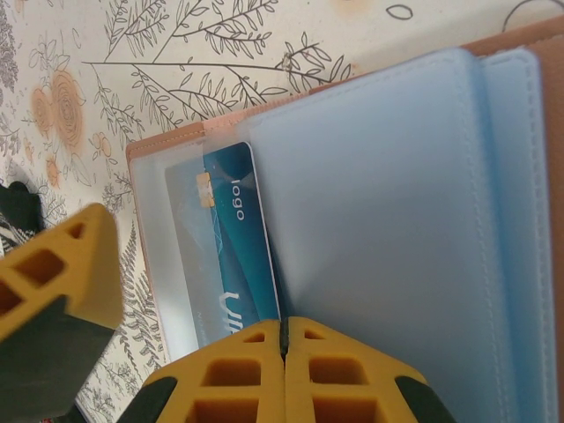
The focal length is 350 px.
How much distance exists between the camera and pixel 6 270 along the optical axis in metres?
0.091

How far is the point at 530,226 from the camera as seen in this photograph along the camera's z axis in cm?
6.2

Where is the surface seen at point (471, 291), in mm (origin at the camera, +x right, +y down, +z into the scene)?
(36, 16, 67)

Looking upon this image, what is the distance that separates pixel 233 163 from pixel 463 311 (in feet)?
0.225

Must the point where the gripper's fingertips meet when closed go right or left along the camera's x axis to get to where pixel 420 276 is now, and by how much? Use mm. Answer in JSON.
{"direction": "right", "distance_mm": 28}

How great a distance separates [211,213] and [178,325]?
60mm

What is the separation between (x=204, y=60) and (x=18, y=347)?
9.6cm

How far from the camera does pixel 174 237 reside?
13.1cm

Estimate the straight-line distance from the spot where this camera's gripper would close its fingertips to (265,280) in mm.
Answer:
17

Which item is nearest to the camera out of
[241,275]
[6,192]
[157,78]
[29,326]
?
[29,326]

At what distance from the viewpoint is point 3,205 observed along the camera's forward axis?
0.264 meters

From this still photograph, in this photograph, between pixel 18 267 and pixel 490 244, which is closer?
pixel 490 244

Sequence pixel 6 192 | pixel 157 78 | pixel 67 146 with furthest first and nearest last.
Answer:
pixel 6 192, pixel 67 146, pixel 157 78

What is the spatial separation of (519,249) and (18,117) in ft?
1.033

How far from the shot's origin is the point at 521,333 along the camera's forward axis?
0.066 meters

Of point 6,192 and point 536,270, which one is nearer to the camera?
point 536,270

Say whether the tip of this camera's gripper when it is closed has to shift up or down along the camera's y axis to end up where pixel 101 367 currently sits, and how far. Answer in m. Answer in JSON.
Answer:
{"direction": "down", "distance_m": 0.079}

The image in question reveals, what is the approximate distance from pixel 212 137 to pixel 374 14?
2.26 inches

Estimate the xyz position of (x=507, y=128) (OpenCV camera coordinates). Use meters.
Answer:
(0.040, -0.015, 0.061)

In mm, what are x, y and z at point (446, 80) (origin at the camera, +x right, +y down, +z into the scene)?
(29, -23, 62)

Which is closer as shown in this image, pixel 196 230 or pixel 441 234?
pixel 441 234

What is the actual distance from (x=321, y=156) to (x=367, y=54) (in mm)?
26

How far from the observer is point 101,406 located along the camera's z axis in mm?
268

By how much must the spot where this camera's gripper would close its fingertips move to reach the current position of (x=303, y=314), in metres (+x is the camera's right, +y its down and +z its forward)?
(0.005, -0.006, 0.002)

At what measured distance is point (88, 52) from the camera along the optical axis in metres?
0.165

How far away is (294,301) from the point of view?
9.7 cm

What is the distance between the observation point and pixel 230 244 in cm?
10.7
